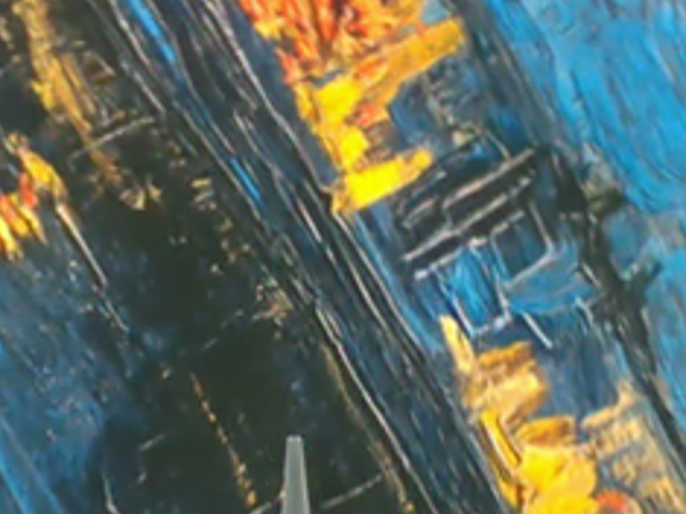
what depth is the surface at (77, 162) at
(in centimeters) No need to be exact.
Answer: 27 cm.
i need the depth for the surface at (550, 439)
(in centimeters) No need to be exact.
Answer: Its depth is about 29 cm.
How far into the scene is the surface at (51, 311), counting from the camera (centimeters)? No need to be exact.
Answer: Maybe 28 cm.
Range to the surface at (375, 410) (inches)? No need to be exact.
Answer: Around 11 in.
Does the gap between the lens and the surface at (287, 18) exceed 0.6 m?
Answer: Nope
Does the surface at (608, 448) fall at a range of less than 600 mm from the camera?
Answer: Yep
